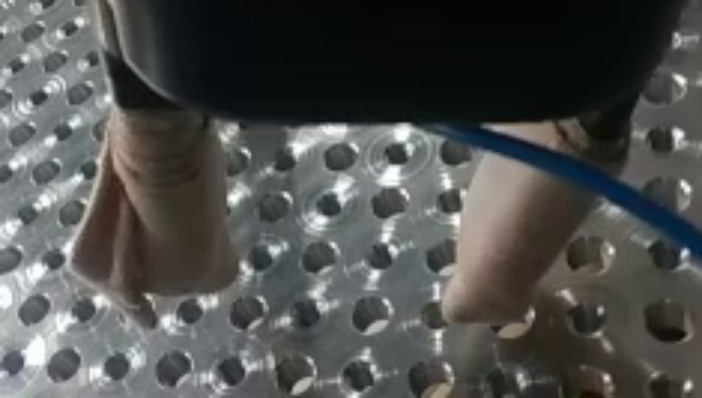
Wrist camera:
Find the distance between the point at (37, 172) and the camera. Report lengths in cm. Answer: That's 24.4 cm.
Does the point at (10, 127) fall at a range of less than 20 cm from the camera? Answer: No.
What depth does the camera see the point at (213, 360) at (cm)? Answer: Somewhere near 19.1 cm.
distance from camera to the point at (192, 342) (cm)? Answer: It's about 19.5 cm away.
So how far is the point at (46, 306) from the point at (37, 172) (cm)? Answer: Roughly 4.6 cm.
Estimate the true distance between the point at (213, 360) and the point at (204, 354). Report lengths in cm. Answer: Looks like 0.3 cm.
